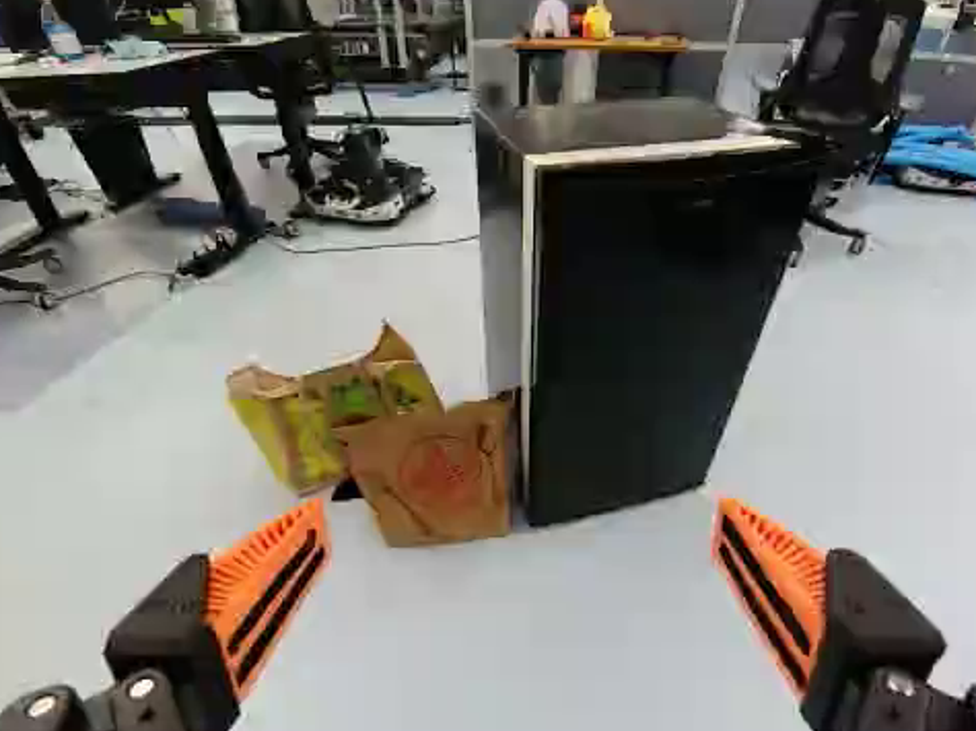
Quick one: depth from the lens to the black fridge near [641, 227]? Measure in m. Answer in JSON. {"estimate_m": 0.708}
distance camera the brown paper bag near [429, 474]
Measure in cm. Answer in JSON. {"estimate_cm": 102.4}
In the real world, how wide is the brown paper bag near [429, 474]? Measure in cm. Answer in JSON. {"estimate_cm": 30.9}
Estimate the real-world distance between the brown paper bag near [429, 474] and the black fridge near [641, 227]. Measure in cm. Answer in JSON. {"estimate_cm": 62.6}
